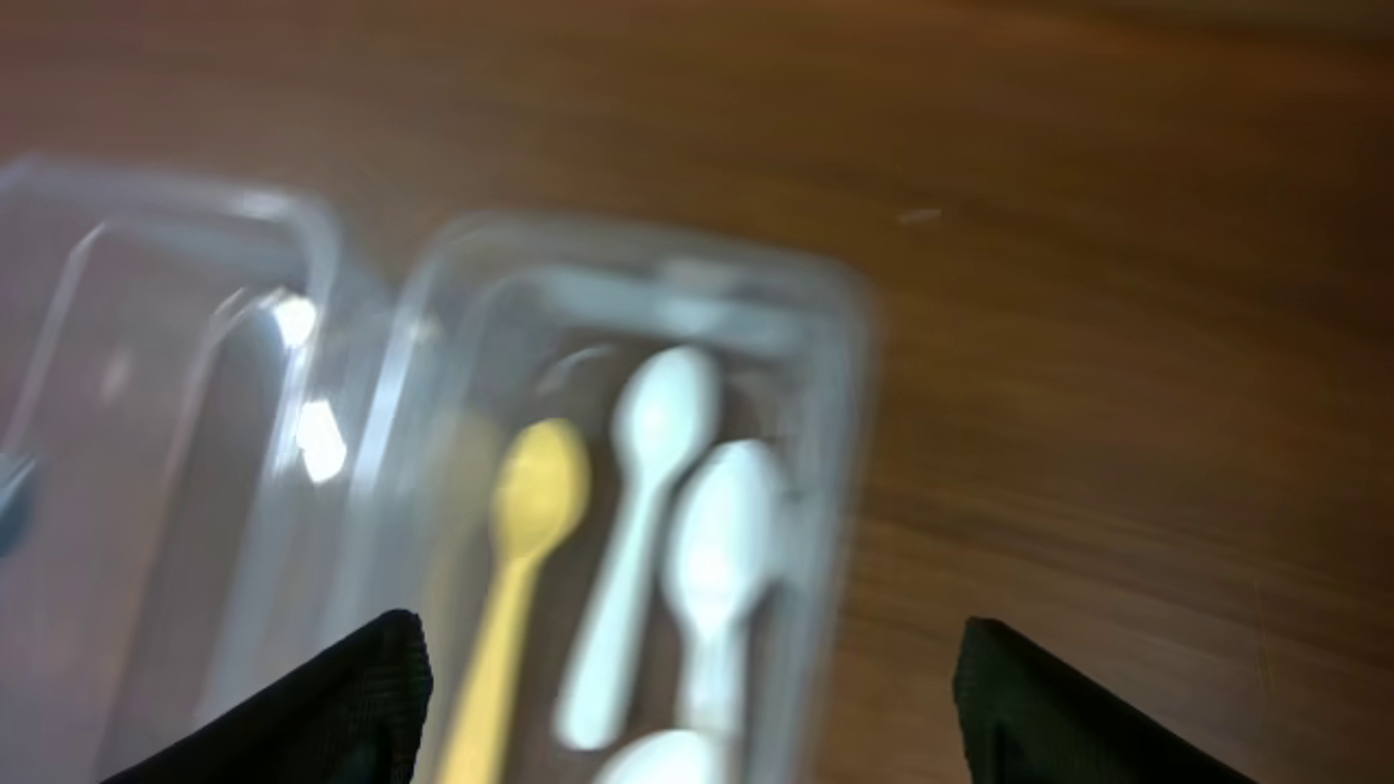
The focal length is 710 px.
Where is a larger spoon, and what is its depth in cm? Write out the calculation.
Location: (665, 414)
Endpoints: (565, 743), (687, 347)
Apparent size = √((687 − 565)² + (743 − 347)²) = 414 px
Physical size ≈ 16.4 cm
Distance from the camera = focal length × physical size / apparent size = 710 × 16.4 / 414 = 28.1 cm
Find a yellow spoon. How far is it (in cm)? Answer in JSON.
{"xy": [545, 478], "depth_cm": 28.7}
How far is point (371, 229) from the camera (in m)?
0.32
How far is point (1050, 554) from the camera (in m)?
0.27
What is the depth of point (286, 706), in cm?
6.6
